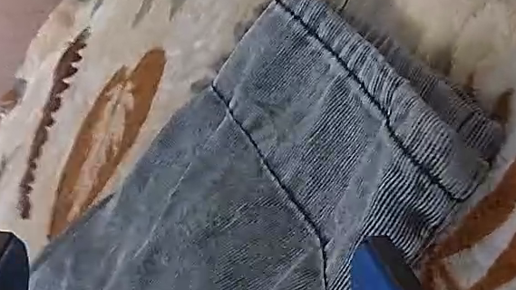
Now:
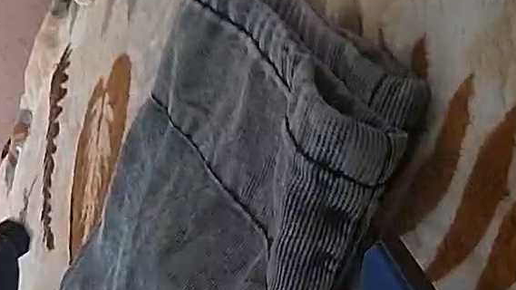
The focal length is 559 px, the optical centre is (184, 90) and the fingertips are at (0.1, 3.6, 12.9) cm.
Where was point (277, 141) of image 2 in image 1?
[358, 149]
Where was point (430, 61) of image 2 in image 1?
[512, 110]
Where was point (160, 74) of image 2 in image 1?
[228, 70]
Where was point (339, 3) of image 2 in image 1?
[435, 45]
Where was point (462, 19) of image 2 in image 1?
out of view
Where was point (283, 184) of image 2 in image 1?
[375, 183]
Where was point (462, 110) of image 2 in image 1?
out of view
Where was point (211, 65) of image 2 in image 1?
[287, 73]
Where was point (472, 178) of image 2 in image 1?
out of view
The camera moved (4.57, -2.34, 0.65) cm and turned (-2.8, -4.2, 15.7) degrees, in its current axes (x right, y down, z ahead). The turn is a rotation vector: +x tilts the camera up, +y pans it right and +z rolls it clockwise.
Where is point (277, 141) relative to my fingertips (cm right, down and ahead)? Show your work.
Same point in image 1: (358, 149)
Lens distortion: small
Without the rotation = (358, 149) rotated by (2.8, 4.2, -15.7) degrees = (409, 67)
Shift in x = 409 − 277 = 132 px
Pixels from centre = 409 − 184 = 225 px
Depth = (focal length × move right − pixels from centre × move ahead) / shift = (559 × 4.57 − 225 × 0.65) / 132 = (2554.63 − 146.25) / 132 = 2408.38 / 132 = 18.2 cm
Right of the camera = (x − centre x) × depth / focal length = (277 − 184) × 18.2 / 559 = 3.0 cm
Down from the camera = (y − centre y) × depth / focal length = (141 − 90) × 18.2 / 559 = 1.7 cm
From the fingertips = (right, down, depth) − fingertips = (3.0, 1.7, 18.2) − (0.1, 3.6, 12.9) = (2.9, -1.9, 5.3) cm
Between the fingers? no
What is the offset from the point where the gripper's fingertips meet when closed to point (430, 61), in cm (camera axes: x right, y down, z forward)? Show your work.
Same point in image 1: (512, 110)
Lens distortion: too large to triangulate
Depth ≈ 14.0 cm
Right of the camera ≈ 6.6 cm
Down from the camera ≈ -0.8 cm
From the fingertips = (right, down, depth) − fingertips = (6.6, -0.8, 14.0) − (0.1, 3.6, 12.9) = (6.5, -4.4, 1.1) cm
Between the fingers? no
